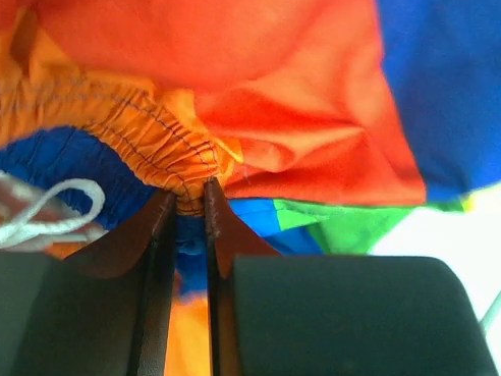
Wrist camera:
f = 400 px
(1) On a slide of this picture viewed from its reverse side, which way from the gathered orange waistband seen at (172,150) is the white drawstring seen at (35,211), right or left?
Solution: right
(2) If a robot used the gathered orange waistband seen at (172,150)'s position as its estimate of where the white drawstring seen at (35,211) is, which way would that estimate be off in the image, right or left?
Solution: right
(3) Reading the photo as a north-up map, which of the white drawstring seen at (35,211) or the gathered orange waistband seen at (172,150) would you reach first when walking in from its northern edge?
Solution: the gathered orange waistband
